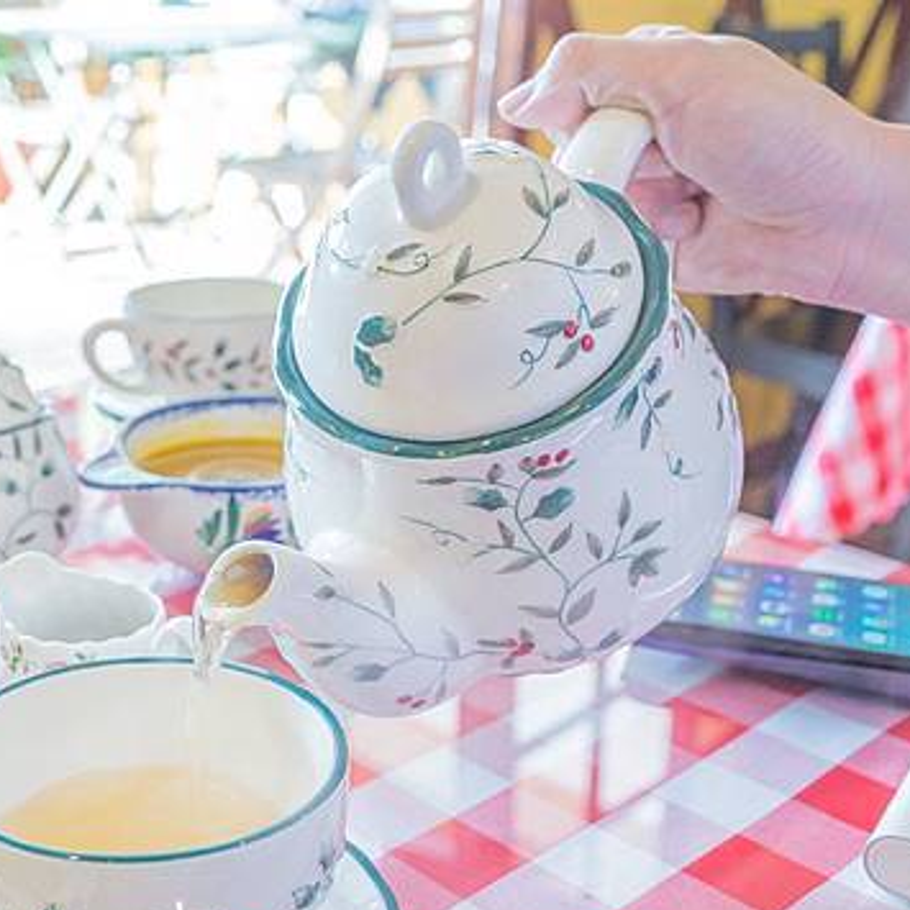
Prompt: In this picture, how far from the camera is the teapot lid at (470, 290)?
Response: Around 631 mm.

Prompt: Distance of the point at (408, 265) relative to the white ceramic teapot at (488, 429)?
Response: Around 48 mm.

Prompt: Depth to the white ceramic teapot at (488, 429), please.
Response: Around 635 mm.

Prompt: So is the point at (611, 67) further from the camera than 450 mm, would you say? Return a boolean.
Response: True

